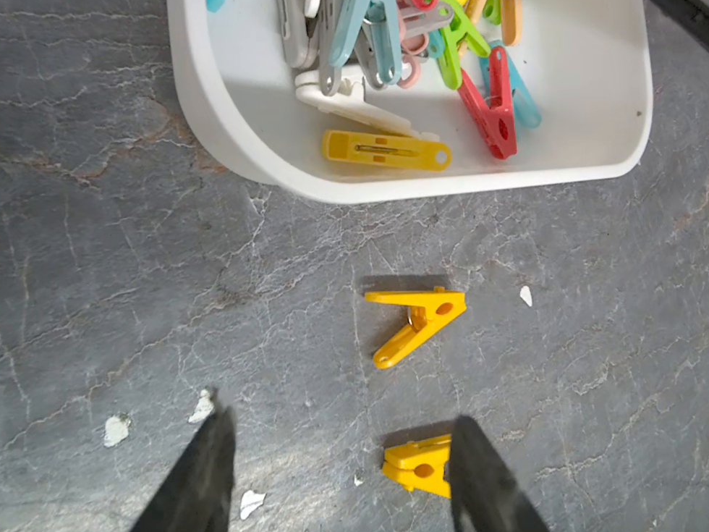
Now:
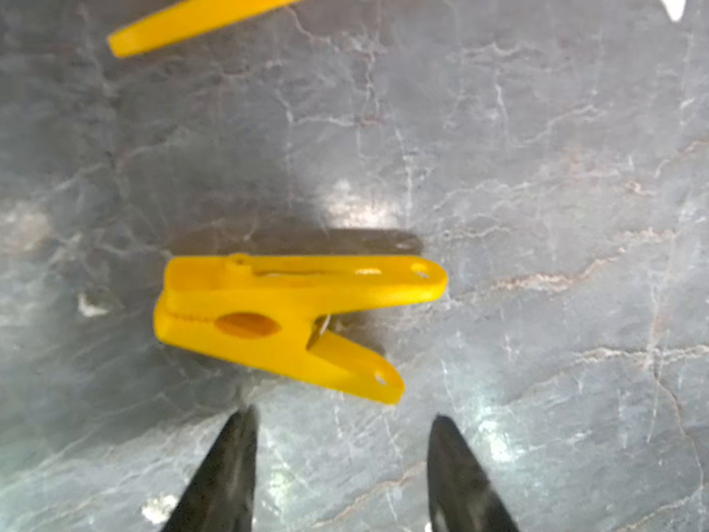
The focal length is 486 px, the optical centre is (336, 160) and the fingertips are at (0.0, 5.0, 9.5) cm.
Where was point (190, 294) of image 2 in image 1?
[405, 459]
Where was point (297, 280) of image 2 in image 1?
[434, 446]
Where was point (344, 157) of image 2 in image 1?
[435, 390]
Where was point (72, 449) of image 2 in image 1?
out of view
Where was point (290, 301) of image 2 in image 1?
[435, 455]
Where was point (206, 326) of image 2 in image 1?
[410, 473]
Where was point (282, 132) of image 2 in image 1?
[416, 385]
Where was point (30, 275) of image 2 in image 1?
[340, 468]
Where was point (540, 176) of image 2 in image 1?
[501, 382]
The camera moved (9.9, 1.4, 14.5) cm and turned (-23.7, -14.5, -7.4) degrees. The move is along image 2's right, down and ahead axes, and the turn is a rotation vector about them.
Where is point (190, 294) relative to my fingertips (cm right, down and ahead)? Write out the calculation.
Same point in image 1: (405, 459)
Lens distortion: small
Corrected for the turn = (405, 459) rotated by (23.7, 14.5, 7.4) degrees = (494, 249)
Disparity in x = 494 - 190 = 304 px
Pixels from centre = 494 - 336 = 158 px
Depth = (focal length * move right - pixels from centre * move ahead) / disparity = (486 * 9.9 - 158 * 14.5) / 304 = (4811.4 - 2291) / 304 = 2520.4 / 304 = 8.3 cm
Right of the camera = (x - centre x) * depth / focal length = (190 - 336) * 8.3 / 486 = -2.5 cm
Down from the camera = (y - centre y) * depth / focal length = (294 - 160) * 8.3 / 486 = 2.3 cm
Offset = (right, down, depth) - fingertips = (-2.5, 2.3, 8.3) - (0.0, 5.0, 9.5) = (-2.5, -2.7, -1.2) cm
Between the fingers? no
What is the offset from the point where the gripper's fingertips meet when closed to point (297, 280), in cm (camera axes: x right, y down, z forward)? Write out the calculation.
Same point in image 1: (434, 446)
Lens distortion: small
Corrected for the turn = (434, 446) rotated by (23.7, 14.5, 7.4) degrees = (524, 245)
Disparity in x = 524 - 297 = 227 px
Pixels from centre = 524 - 336 = 188 px
Depth = (focal length * move right - pixels from centre * move ahead) / disparity = (486 * 9.9 - 188 * 14.5) / 227 = (4811.4 - 2726) / 227 = 2085.4 / 227 = 9.2 cm
Right of the camera ≈ -0.7 cm
Down from the camera ≈ 2.1 cm
Offset = (right, down, depth) - fingertips = (-0.7, 2.1, 9.2) - (0.0, 5.0, 9.5) = (-0.7, -2.9, -0.3) cm
Between the fingers? no
